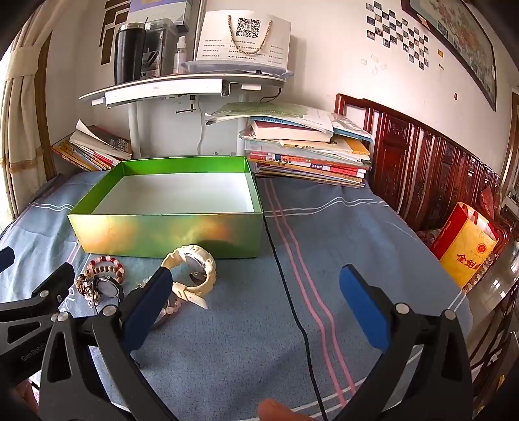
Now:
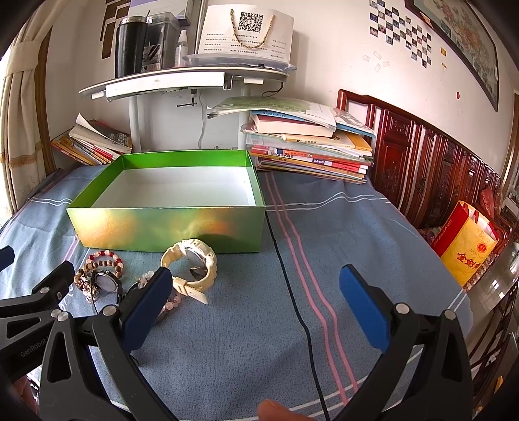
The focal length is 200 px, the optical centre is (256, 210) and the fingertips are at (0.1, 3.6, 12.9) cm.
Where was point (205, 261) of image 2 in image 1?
[204, 266]
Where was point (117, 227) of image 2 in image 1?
[118, 234]
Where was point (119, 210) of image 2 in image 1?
[120, 216]
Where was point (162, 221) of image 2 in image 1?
[162, 227]
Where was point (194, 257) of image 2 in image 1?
[194, 263]
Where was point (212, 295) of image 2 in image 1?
[212, 300]
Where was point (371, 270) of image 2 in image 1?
[370, 273]
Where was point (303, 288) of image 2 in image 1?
[301, 293]
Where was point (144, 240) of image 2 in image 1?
[145, 246]
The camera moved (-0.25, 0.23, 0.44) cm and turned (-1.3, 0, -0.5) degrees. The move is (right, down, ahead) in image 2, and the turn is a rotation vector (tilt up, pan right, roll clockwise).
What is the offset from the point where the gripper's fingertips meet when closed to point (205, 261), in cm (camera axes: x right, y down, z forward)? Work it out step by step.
In image 1: (204, 266)
Lens distortion: small
Without the rotation = (204, 266) rotated by (1.3, 0, 0.5) degrees = (204, 261)
Disparity in x = 204 − 205 = -1 px, too small to triangulate
Estimated depth ≈ 20.9 cm
Right of the camera ≈ -5.6 cm
Down from the camera ≈ 5.6 cm
Offset = (right, down, depth) − fingertips = (-5.6, 5.6, 20.9) − (0.1, 3.6, 12.9) = (-5.7, 2.0, 8.0) cm
Between the fingers? no
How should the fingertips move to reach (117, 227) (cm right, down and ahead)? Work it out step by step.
In image 1: (118, 234)
Lens distortion: too large to triangulate
Estimated depth ≈ 20.9 cm
Right of the camera ≈ -17.6 cm
Down from the camera ≈ 2.2 cm
Offset = (right, down, depth) − fingertips = (-17.6, 2.2, 20.9) − (0.1, 3.6, 12.9) = (-17.7, -1.4, 8.0) cm
Between the fingers? no
